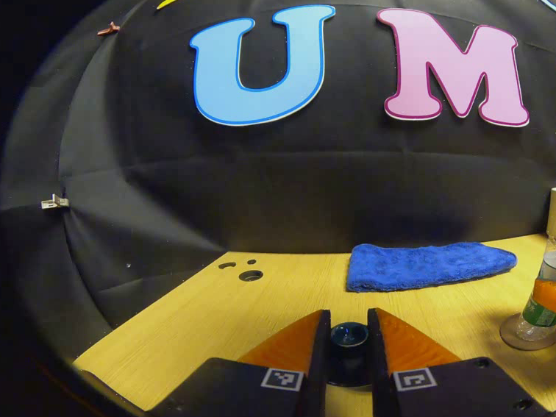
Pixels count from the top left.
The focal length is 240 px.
**From the blue cloth located at (x=428, y=267), how far is the dark blue teacup lid located at (x=348, y=337)? Tell me briefly.**
Just about 35.0 centimetres.

**Which has the lower depth value, the blue cloth located at (x=428, y=267) or the dark blue teacup lid located at (x=348, y=337)? Tell me briefly.**
The dark blue teacup lid, I think.

**how far apart the coaster located at (x=510, y=334) and pixel (x=293, y=219)
Tell me briefly.**
Around 48.3 centimetres.

**Under 70 centimetres from the camera, pixel (x=365, y=54)?**
yes

